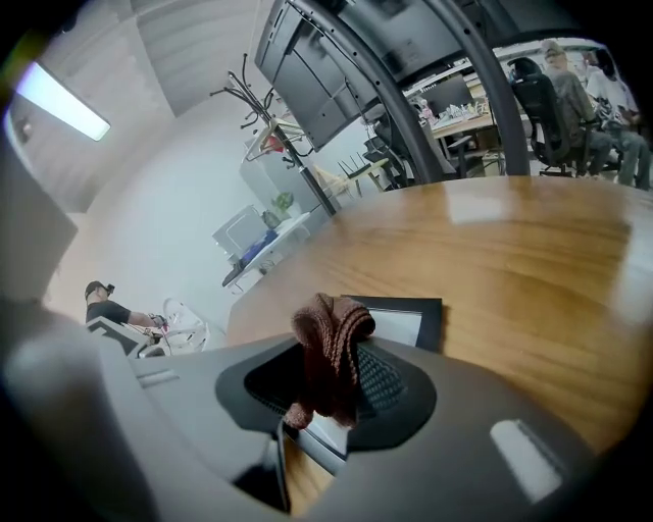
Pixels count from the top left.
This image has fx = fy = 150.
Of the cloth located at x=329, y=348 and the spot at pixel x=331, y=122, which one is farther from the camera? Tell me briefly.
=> It's the spot at pixel x=331, y=122.
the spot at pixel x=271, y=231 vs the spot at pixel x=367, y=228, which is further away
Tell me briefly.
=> The spot at pixel x=271, y=231 is farther.
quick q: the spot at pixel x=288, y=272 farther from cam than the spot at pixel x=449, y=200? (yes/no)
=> yes
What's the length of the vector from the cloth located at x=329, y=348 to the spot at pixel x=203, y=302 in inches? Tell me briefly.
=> Close to 83.4 inches.
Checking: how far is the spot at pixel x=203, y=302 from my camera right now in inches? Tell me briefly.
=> Maybe 59.3 inches.
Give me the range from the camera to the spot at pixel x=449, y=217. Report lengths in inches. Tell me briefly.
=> I'd estimate 7.5 inches.
